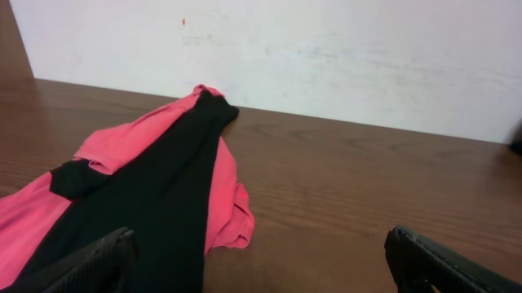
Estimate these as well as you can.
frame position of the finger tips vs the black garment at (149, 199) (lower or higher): lower
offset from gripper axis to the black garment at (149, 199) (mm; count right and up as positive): (-129, -115)
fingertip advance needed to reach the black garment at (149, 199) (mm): 173
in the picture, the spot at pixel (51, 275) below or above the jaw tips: below
